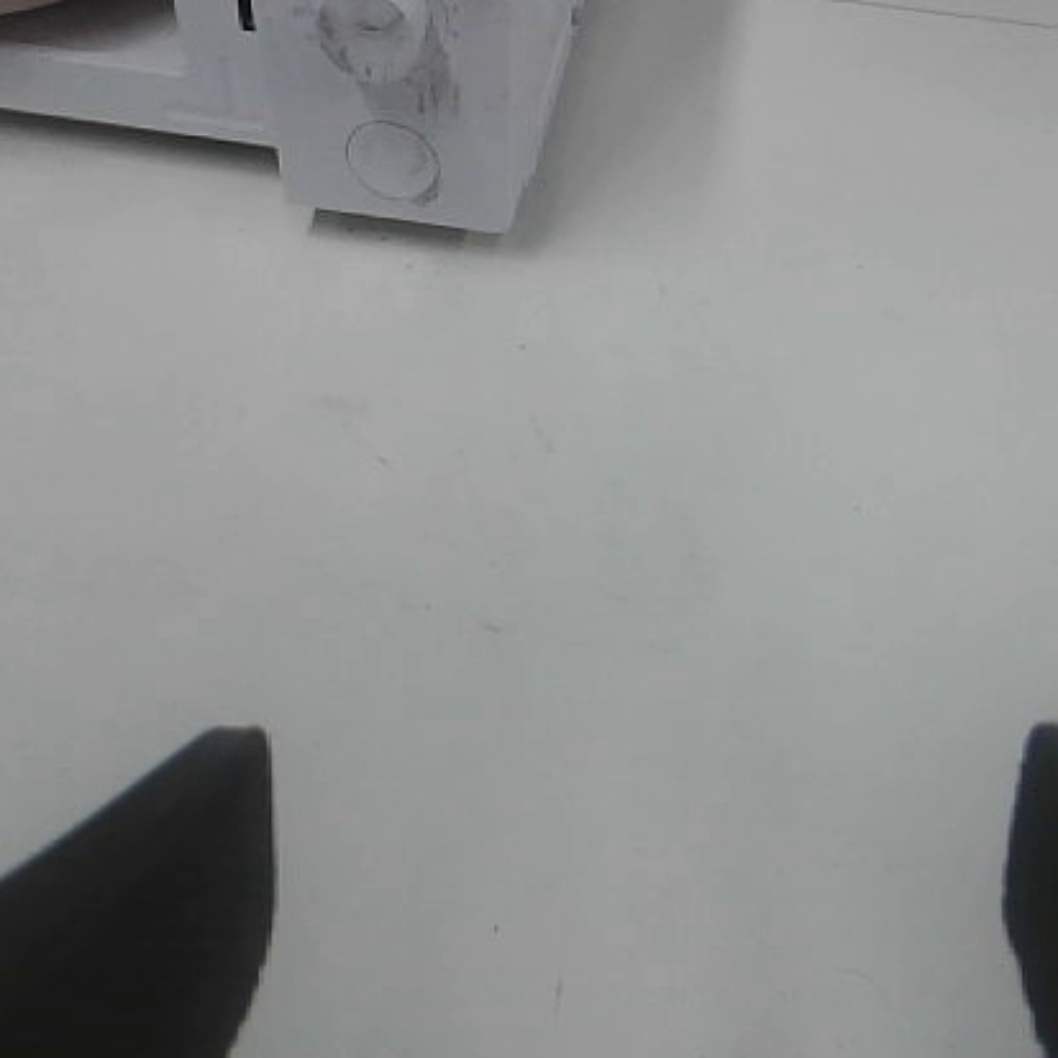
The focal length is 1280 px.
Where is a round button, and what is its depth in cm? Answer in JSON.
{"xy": [395, 162], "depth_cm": 49.6}
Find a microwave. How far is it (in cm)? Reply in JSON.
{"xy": [388, 55], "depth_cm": 44.1}
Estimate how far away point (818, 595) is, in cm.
43.6
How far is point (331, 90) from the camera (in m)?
0.47
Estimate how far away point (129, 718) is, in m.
0.39
